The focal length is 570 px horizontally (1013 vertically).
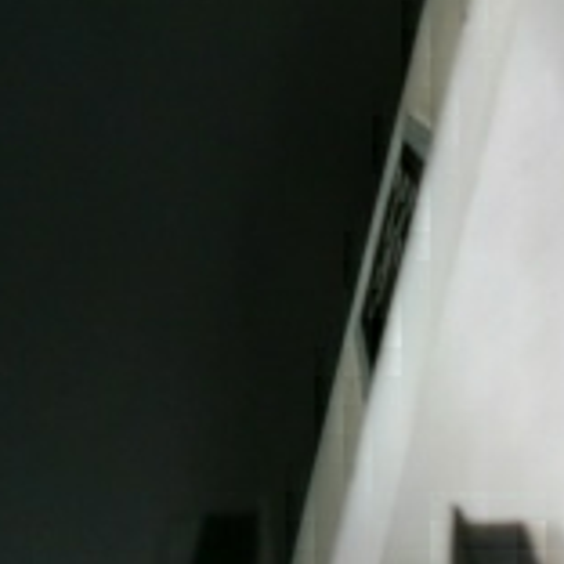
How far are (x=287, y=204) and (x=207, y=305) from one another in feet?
0.063

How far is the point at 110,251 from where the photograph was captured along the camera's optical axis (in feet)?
0.366

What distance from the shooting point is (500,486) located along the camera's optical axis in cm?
9.7

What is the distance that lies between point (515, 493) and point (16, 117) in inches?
3.84

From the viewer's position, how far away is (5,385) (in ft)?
0.382

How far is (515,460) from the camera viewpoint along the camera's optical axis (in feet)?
0.316

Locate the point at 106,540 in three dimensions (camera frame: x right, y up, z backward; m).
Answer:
(-0.035, -0.029, -0.120)

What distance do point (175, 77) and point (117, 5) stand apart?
0.012 meters

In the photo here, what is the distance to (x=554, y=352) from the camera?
0.353ft

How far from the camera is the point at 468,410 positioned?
3.76 inches

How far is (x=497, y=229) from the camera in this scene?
0.106 meters

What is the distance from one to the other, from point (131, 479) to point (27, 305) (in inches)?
1.09

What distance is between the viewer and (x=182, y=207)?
110 mm

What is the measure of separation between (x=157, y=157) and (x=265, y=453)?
39mm

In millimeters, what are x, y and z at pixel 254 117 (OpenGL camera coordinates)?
(-5, 17, -107)

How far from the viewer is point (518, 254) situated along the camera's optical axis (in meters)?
0.106

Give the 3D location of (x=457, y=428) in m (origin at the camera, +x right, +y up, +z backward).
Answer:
(0.030, -0.014, -0.096)

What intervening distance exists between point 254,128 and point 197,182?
0.012m
